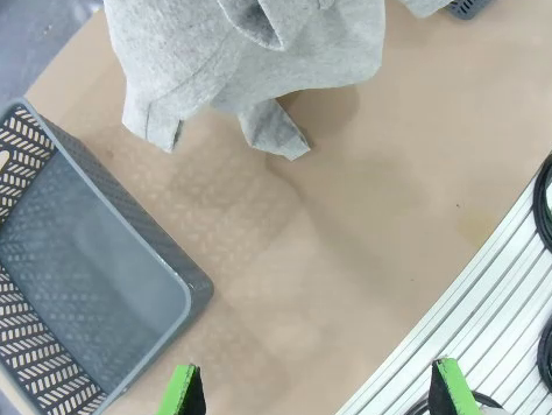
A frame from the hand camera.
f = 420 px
whether the point at (192, 37) is farther from the viewer than the point at (96, 68)
No.
Guess how far the point at (35, 224) is from the lens. [inches] Tell me briefly.
The distance between the lens and the point at (35, 224) is 19.4 in.
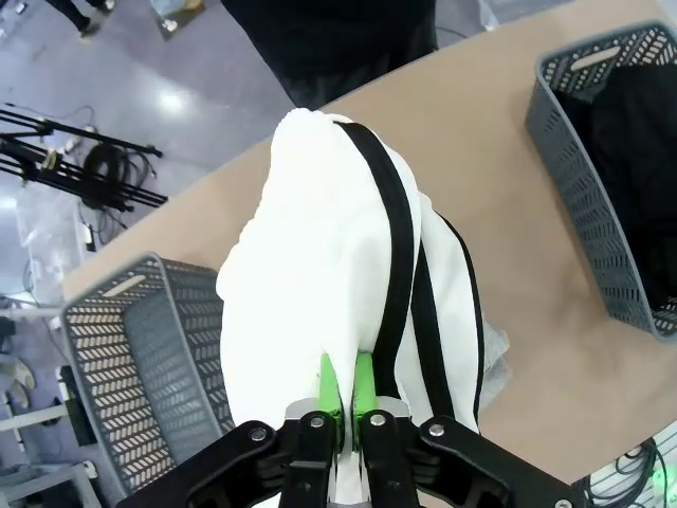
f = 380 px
whether the point at (637, 410) is farther from the viewer than the point at (256, 126)
No.
Guess how far the point at (626, 319) is from the lens. [inches] Tell me briefly.
The distance between the lens and the point at (626, 319) is 12.7 in.
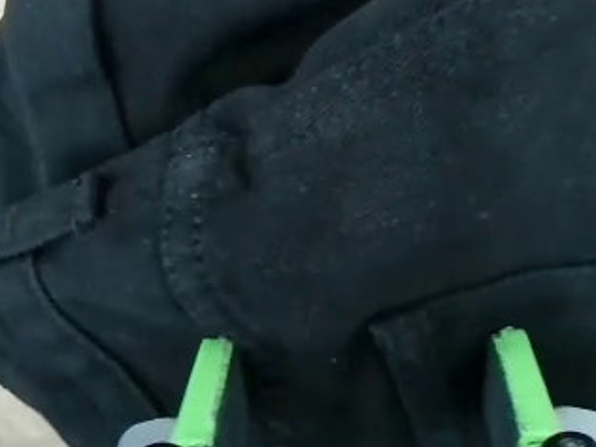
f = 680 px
whether the point at (546, 42) is farther from the viewer than the point at (10, 204)
No.
Guess how far the point at (119, 89) is from the lens. [inches] Tell me briefly.
The distance between the lens and the point at (119, 89) is 5.9 in.
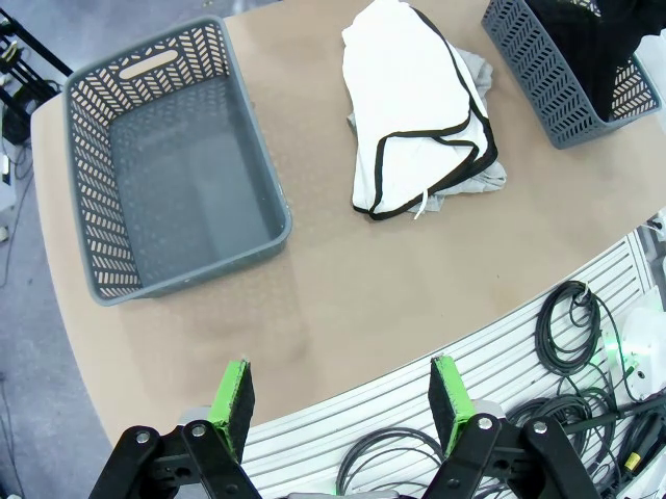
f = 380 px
whether the point at (266, 447) is farther from the viewer than the point at (370, 53)
Yes.
Guess how far the point at (488, 219) is from the lens. [inches] Tell me briefly.
The distance between the lens and the point at (488, 219) is 19.7 in.
